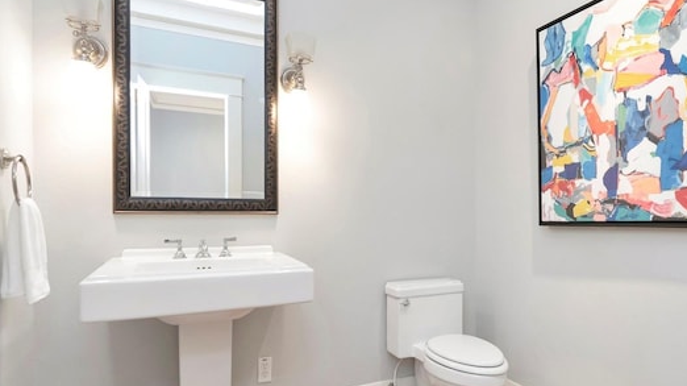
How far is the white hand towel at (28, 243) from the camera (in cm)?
132.1
